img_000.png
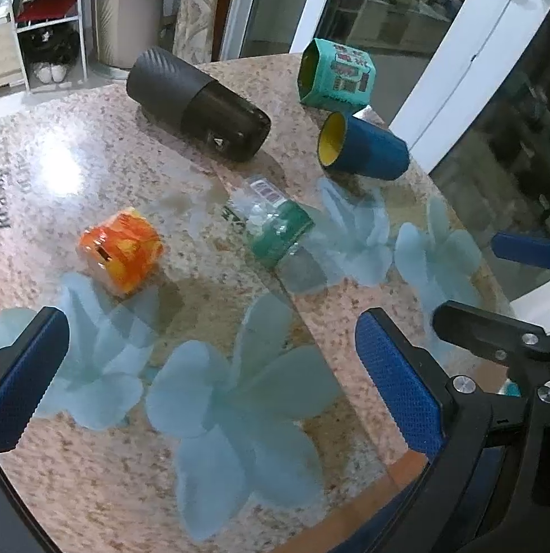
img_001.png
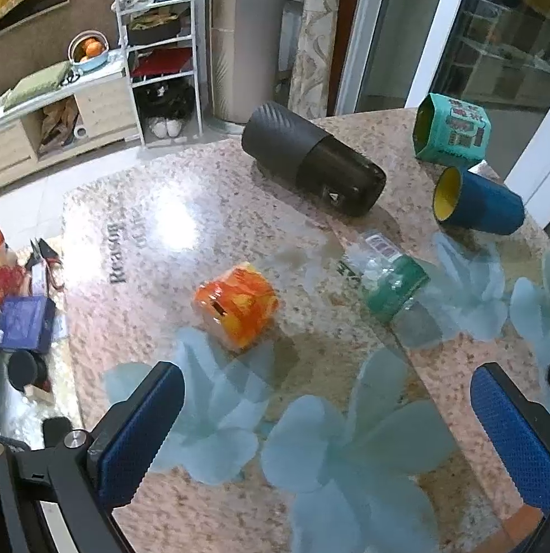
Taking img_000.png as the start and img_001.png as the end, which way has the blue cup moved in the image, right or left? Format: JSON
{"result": "right"}
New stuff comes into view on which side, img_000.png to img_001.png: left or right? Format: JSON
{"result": "left"}
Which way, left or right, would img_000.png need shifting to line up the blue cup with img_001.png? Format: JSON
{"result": "right"}
